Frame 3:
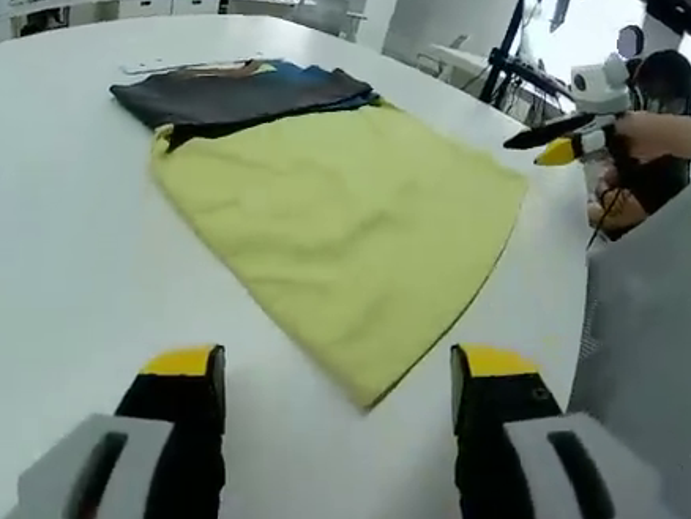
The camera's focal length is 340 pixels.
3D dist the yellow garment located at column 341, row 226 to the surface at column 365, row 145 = 5.4 in.
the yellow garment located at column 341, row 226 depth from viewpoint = 8.7 in.
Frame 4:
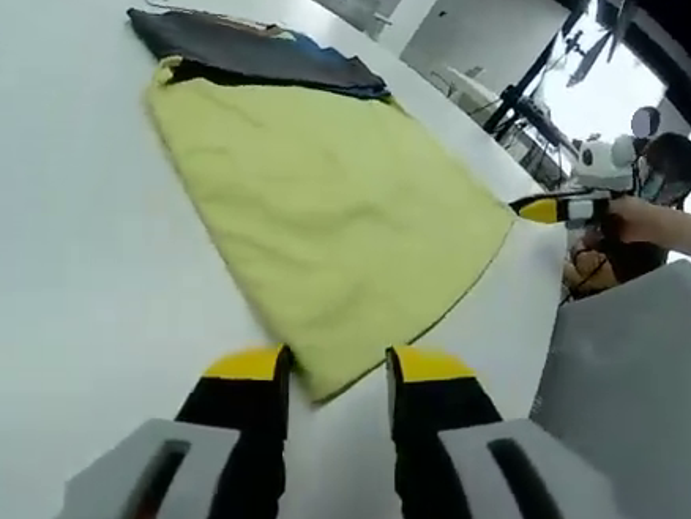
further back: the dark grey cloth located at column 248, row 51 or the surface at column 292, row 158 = The dark grey cloth located at column 248, row 51.
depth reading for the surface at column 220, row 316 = 5.0 in.
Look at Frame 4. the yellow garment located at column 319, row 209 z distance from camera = 7.8 in.
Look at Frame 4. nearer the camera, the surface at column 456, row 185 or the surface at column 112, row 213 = The surface at column 112, row 213.
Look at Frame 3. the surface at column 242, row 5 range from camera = 76.7 in.
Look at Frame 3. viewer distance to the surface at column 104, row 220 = 6.5 in.
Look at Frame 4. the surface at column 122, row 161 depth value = 5.5 in.
